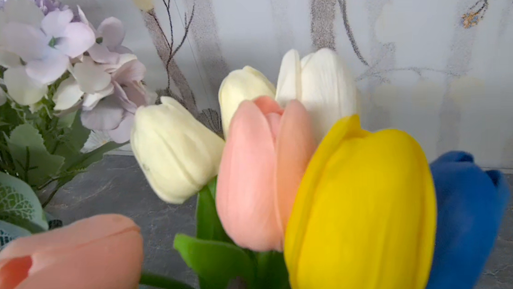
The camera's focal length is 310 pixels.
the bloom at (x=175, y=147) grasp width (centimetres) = 4.1
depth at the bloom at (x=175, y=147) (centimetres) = 12.7
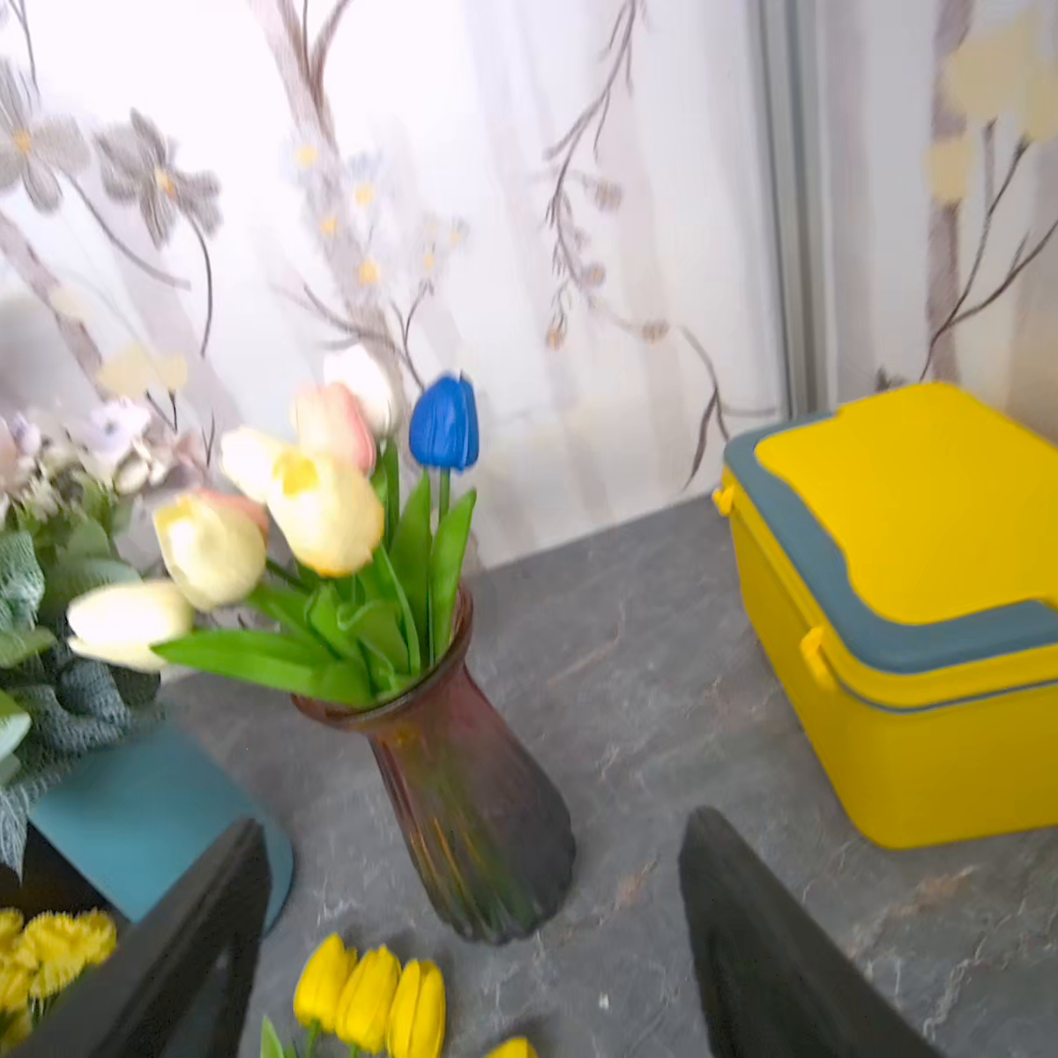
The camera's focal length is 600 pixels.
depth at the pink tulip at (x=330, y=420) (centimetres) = 25.8
